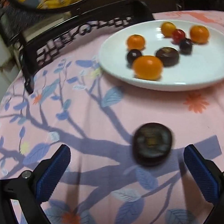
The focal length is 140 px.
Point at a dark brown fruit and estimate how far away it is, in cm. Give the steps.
Location: (152, 143)
Edge pixels: (132, 144), (172, 144)
Size in pixels = 172 - 132 = 40 px
Physical size ~ 3.6 cm
Depth = focal length * physical size / size in pixels = 140 * 3.6 / 40 = 12.6 cm
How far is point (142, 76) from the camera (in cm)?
18.2
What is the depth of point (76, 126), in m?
0.178
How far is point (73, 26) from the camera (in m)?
0.301
